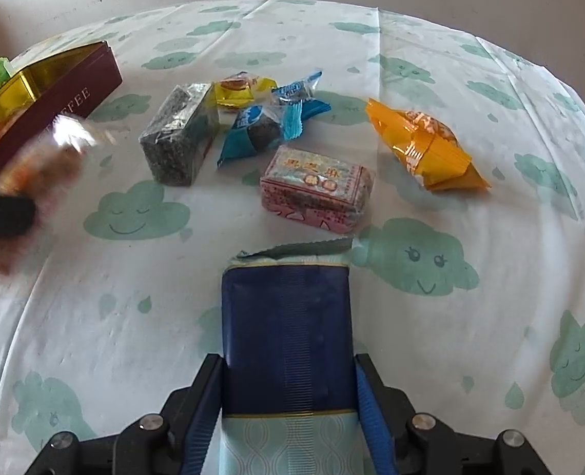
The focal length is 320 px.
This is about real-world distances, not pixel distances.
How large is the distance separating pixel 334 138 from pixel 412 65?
0.17m

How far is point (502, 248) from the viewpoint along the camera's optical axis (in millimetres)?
154

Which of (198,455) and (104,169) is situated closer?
(198,455)

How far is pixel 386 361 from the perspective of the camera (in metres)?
0.12

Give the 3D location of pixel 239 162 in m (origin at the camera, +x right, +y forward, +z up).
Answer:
(-0.031, 0.184, 0.046)

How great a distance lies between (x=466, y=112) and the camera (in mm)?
230

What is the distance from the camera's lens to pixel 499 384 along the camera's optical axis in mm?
112

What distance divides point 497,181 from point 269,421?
204 millimetres

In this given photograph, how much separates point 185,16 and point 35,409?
0.52 metres

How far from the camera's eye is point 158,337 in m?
0.13

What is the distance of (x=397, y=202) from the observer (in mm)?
168

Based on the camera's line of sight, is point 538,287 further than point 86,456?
Yes

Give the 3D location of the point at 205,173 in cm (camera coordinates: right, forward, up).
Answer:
(-5.1, 18.0, 3.9)

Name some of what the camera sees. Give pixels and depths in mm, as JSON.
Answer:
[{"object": "blue-wrapped sweet", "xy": [260, 128], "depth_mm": 168}, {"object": "orange packet", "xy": [424, 143], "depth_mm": 157}, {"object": "pink patterned packet", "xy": [317, 191], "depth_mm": 141}, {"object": "small yellow-wrapped sweet", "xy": [235, 91], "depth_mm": 197}, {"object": "dark speckled bar", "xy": [178, 134], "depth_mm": 149}]

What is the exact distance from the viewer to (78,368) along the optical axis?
0.378ft

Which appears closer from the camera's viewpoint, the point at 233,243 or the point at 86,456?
the point at 86,456

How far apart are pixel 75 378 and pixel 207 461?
0.07 metres

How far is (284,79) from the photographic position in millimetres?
243
